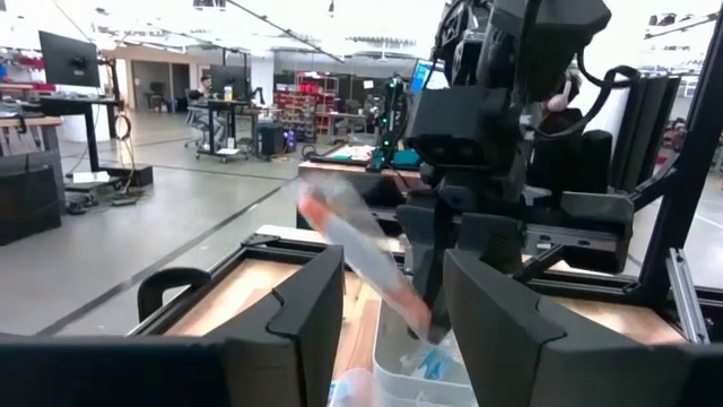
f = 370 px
Q1. In this picture, how far from the camera is the spot at (x=182, y=159)?
A1. Roughly 18.9 feet from the viewpoint.

Q2. Roughly how far is the spot at (x=566, y=68) from the spot at (x=146, y=112) in the actual scene?
A2. approx 22.7 feet

Q3. Estimate the camera's range to the spot at (x=566, y=68).
A3. Estimated at 0.7 feet.

